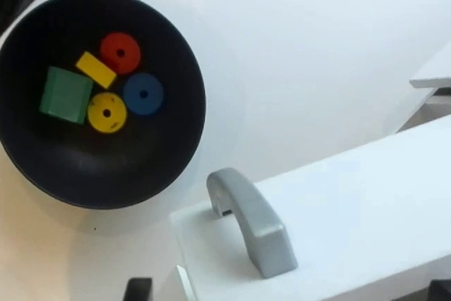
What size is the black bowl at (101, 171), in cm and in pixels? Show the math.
Physical span ≈ 17.0 cm
Edge pixels: (20, 21), (176, 178)
Span in the image = √((176 − 20)² + (178 − 21)²) = 221 px
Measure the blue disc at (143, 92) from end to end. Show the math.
Physical span ≈ 3.6 cm
Edge pixels: (143, 73), (143, 115)
Span in the image = 115 − 73 = 42 px
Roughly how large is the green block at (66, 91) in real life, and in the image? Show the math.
Physical span ≈ 4.0 cm
Edge pixels: (60, 117), (72, 71)
Span in the image = √((72 − 60)² + (117 − 71)²) = 48 px
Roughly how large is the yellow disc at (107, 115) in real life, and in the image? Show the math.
Physical span ≈ 3.6 cm
Edge pixels: (102, 92), (111, 132)
Span in the image = √((111 − 102)² + (132 − 92)²) = 41 px
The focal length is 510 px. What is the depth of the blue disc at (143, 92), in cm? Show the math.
Depth = focal length × physical span ÷ span in the image = 510 × 3.6 ÷ 42 = 43.7 cm
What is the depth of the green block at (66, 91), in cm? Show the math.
Depth = focal length × physical span ÷ span in the image = 510 × 4.0 ÷ 48 = 42.5 cm
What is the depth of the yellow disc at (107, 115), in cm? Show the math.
Depth = focal length × physical span ÷ span in the image = 510 × 3.6 ÷ 41 = 44.8 cm
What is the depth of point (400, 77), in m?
0.503
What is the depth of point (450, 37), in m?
0.498
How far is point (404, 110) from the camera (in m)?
0.513
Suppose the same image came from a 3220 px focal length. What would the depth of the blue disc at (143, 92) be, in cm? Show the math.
Depth = focal length × physical span ÷ span in the image = 3220 × 3.6 ÷ 42 = 276.0 cm
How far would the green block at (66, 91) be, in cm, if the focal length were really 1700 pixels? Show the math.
Depth = focal length × physical span ÷ span in the image = 1700 × 4.0 ÷ 48 = 141.7 cm
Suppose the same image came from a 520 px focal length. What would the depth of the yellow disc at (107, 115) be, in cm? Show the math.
Depth = focal length × physical span ÷ span in the image = 520 × 3.6 ÷ 41 = 45.7 cm
